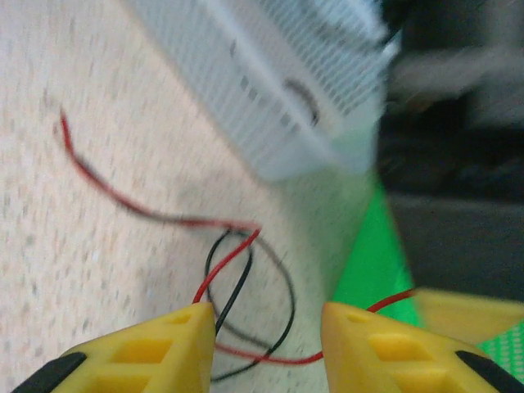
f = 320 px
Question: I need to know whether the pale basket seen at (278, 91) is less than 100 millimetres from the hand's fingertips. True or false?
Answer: False.

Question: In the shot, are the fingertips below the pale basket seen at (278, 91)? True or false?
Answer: True.

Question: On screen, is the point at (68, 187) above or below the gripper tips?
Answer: Above.

